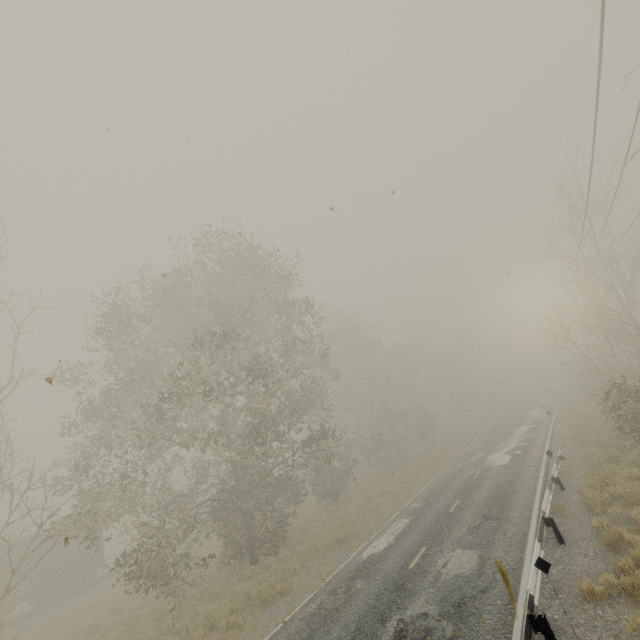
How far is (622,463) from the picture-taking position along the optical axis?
1385cm

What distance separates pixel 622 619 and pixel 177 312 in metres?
21.2

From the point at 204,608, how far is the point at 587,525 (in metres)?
14.6

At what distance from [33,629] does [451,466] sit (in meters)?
29.2

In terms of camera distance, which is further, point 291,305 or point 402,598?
point 291,305

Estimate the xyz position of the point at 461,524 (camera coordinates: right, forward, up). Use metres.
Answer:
(5.72, 12.95, -8.27)

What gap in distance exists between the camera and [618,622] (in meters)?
6.37

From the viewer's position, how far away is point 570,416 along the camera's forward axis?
94.2 ft

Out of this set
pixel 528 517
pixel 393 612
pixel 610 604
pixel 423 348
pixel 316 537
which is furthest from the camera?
pixel 423 348

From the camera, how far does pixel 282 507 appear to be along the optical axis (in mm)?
20891

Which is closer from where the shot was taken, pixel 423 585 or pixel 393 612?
pixel 393 612

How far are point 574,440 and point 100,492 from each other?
1036 inches

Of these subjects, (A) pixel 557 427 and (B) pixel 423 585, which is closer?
(B) pixel 423 585

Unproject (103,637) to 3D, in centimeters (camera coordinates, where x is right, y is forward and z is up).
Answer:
(-919, 1358, -1347)

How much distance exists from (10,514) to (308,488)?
3185 centimetres

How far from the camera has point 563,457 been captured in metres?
17.6

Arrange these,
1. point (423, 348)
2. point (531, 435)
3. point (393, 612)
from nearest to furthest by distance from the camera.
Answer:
point (393, 612) → point (531, 435) → point (423, 348)

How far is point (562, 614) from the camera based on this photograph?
7.04 metres

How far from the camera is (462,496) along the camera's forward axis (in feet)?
53.6

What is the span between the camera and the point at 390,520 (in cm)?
1694
